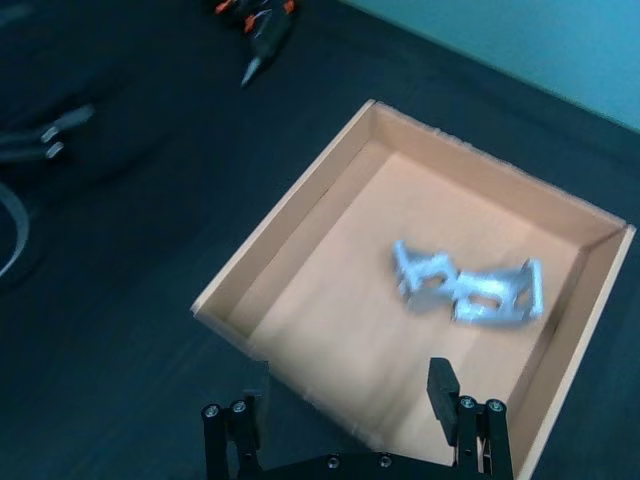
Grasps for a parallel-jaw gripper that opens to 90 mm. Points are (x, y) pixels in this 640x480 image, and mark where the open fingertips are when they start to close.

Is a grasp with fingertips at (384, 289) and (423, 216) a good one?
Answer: No

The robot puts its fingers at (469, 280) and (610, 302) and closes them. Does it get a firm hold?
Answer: No

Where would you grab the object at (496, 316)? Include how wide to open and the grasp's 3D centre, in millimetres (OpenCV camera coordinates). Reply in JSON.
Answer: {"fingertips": [[390, 295], [524, 326]], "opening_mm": 90, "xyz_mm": [92, 47, 264]}

